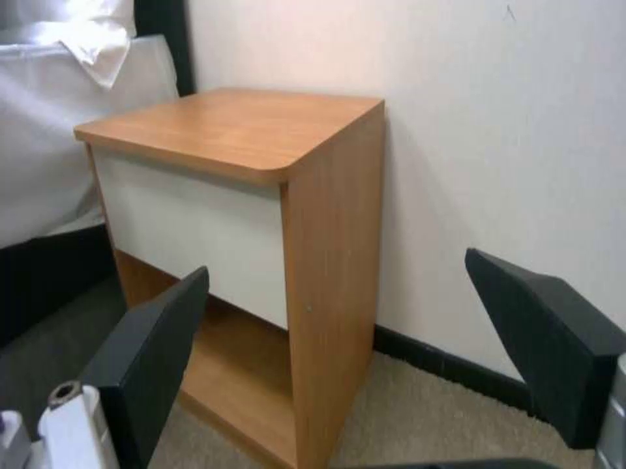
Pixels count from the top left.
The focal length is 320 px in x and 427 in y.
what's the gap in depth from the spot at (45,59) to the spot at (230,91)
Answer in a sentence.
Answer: How much farther the spot at (230,91) is than the spot at (45,59) from the camera: 18.6 centimetres.
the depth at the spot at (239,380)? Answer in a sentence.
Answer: Seen from the camera, the spot at (239,380) lies at a depth of 62.3 centimetres.
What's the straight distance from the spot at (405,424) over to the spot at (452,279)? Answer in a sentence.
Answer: The segment joining the spot at (405,424) and the spot at (452,279) has a length of 24.0 centimetres.
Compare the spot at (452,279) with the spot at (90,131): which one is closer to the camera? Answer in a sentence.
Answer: In the depth comparison of the spot at (452,279) and the spot at (90,131), the closer one is the spot at (90,131).
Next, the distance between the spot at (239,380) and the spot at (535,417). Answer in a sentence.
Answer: The direct distance between the spot at (239,380) and the spot at (535,417) works out to 59.6 centimetres.
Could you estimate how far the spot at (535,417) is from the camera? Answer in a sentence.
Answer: The camera sees the spot at (535,417) at a depth of 63.2 centimetres.
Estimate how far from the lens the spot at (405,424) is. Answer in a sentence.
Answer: Looking through the camera, the spot at (405,424) is about 64.2 centimetres away.
